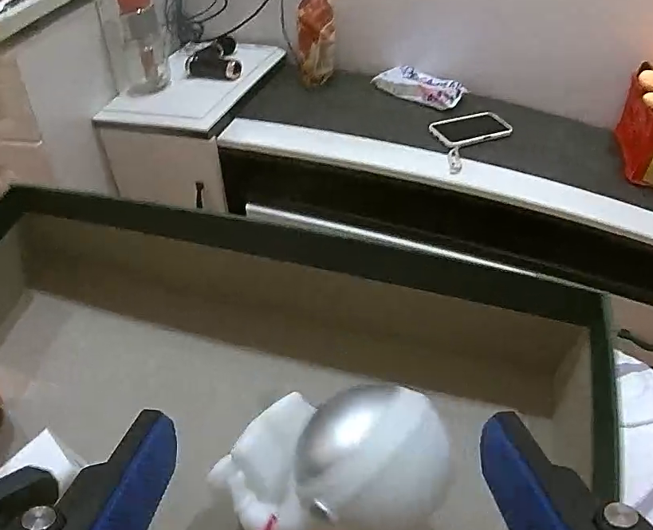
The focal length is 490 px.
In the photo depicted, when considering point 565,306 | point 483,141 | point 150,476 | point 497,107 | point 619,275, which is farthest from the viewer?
point 497,107

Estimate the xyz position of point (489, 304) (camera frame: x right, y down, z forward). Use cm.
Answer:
(6.2, 1.5, 18.1)

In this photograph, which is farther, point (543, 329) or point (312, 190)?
point (312, 190)

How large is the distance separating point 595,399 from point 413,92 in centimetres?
95.1

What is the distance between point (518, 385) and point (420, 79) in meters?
0.959

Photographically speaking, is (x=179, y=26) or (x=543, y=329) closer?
(x=543, y=329)

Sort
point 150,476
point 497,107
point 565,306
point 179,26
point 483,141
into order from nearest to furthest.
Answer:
point 150,476, point 565,306, point 483,141, point 497,107, point 179,26

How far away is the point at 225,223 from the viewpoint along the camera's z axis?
19.4 centimetres

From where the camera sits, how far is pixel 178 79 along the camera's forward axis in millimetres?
1007

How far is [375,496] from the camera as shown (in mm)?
106

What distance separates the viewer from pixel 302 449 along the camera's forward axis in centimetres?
11.8

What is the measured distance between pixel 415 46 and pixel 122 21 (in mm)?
633

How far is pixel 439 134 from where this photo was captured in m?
0.902

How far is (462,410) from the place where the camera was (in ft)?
0.624

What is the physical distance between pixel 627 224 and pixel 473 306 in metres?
0.742

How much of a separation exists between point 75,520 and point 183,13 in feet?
4.242

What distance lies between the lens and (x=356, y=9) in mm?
1002

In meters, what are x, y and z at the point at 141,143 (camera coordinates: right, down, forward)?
(-0.382, -0.254, 0.951)

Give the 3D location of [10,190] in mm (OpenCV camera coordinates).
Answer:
(-159, -40, 210)

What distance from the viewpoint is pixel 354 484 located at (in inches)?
4.17

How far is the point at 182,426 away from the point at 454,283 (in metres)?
0.122

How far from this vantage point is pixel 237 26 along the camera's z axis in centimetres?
110.0

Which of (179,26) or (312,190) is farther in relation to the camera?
(179,26)
